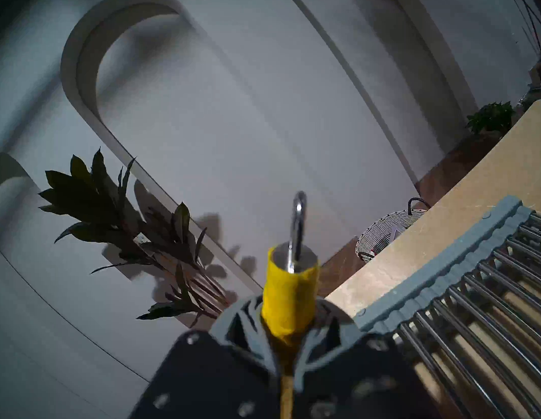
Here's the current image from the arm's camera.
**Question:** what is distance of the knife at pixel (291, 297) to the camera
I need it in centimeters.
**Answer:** That's 7.9 centimeters.

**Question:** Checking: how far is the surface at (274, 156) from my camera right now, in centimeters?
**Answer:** That's 158.8 centimeters.

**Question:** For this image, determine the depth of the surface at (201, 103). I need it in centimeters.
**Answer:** Approximately 146.9 centimeters.

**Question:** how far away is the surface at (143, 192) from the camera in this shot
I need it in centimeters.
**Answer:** Roughly 134.1 centimeters from the viewpoint.

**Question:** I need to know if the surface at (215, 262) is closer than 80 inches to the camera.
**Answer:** Yep.

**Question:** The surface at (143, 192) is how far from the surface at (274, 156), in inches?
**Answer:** Straight line: 31.4 inches.

